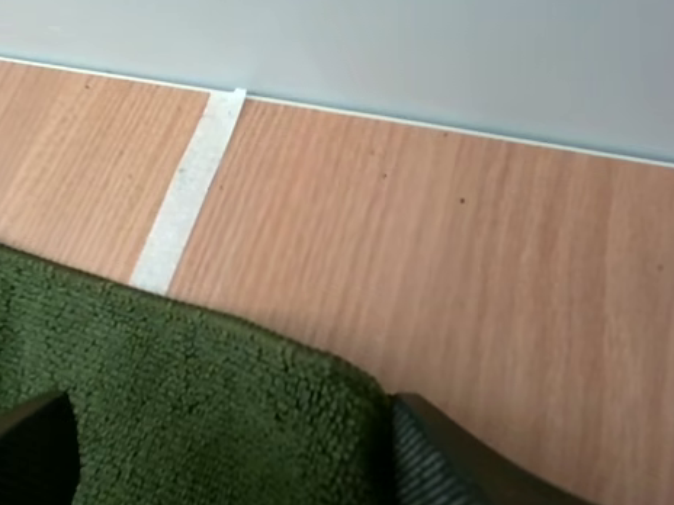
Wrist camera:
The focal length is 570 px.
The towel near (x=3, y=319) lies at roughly 15.2 cm from the camera.
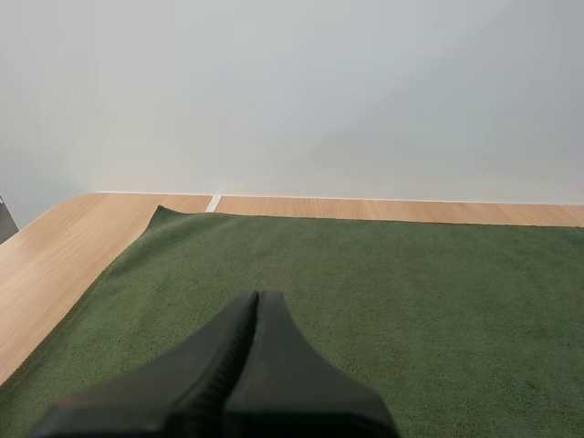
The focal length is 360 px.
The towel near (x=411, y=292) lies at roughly 32.1 cm from the camera.
